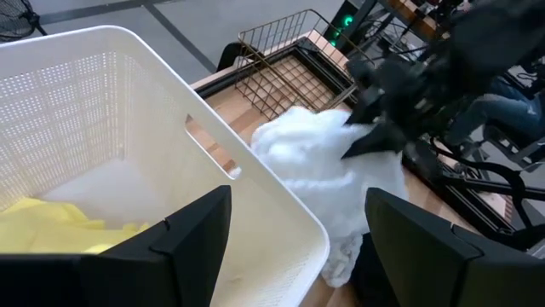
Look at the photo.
If the end effector travels 0.26 metres straight along where it's pointed, does it stop short of the yellow cloth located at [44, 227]? Write 1 for yes and 0 for no. 0
Along the line the hand is pointing, how far ahead of the fingertips does the white garment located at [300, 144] lie? 0.252 metres.
How far is the yellow cloth displaced sideways from the gripper fingers? 0.263 metres left.
Do I correct left or right to get aligned with the white garment? Right.
vertical offset, wrist-cam image, gripper line to the yellow cloth 0.120 metres down.
